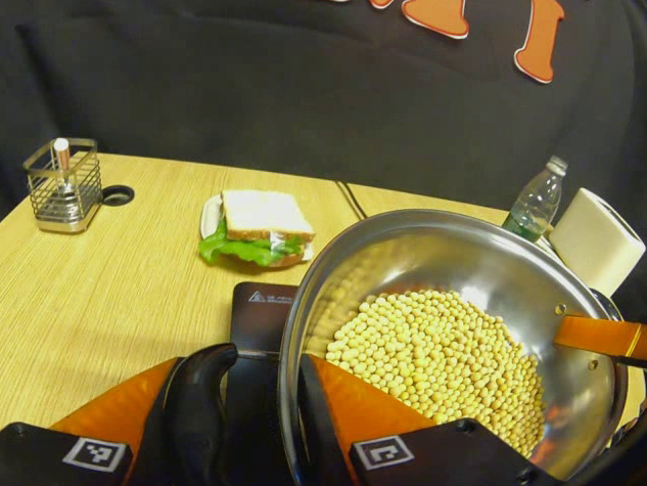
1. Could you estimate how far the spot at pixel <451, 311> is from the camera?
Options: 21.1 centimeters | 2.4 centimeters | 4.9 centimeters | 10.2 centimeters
21.1 centimeters
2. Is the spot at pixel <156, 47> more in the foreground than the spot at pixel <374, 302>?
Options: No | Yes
No
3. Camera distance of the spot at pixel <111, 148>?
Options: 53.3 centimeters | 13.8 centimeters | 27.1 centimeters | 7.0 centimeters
53.3 centimeters
